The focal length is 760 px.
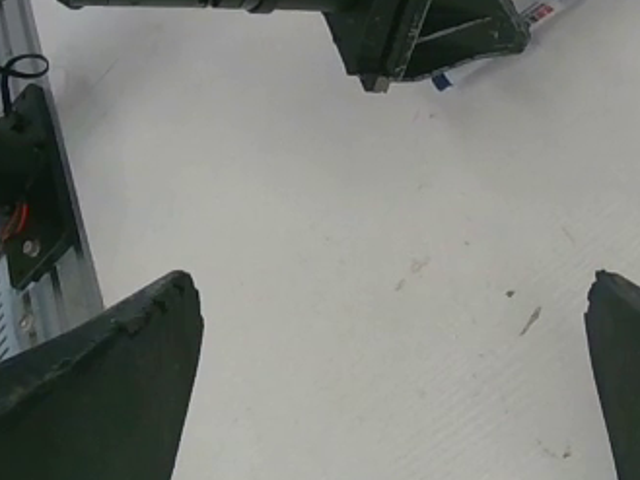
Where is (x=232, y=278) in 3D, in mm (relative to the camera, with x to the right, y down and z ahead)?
(-50, 22, 452)

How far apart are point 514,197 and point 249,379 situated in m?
0.174

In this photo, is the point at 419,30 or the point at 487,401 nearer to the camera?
the point at 419,30

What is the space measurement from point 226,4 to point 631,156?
7.03 inches

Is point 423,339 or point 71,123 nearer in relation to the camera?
point 423,339

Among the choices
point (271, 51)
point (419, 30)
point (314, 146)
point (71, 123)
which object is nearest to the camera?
point (419, 30)

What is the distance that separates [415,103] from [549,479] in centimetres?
20.2

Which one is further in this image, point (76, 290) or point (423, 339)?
point (76, 290)

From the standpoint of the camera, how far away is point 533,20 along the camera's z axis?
36.0 centimetres

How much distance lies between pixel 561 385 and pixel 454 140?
135 millimetres

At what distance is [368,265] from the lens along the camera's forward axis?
1.274ft

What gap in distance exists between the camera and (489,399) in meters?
0.323

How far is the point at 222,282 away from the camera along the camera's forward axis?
456 millimetres

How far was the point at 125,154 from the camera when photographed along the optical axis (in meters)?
0.568

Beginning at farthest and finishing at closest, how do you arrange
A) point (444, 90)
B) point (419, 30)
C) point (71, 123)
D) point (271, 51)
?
1. point (71, 123)
2. point (271, 51)
3. point (444, 90)
4. point (419, 30)

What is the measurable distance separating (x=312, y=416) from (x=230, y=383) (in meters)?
0.064

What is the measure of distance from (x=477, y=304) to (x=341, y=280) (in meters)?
0.083

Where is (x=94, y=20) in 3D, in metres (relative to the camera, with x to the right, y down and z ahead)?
(-0.195, -0.192, 0.672)

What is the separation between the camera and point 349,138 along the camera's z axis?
1.397 ft

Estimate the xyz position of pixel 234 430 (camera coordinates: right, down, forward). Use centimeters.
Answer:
(-4.4, 10.0, 41.3)

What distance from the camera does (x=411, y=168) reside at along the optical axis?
1.278ft

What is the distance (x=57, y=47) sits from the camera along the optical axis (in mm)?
699

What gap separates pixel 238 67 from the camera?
1.688ft
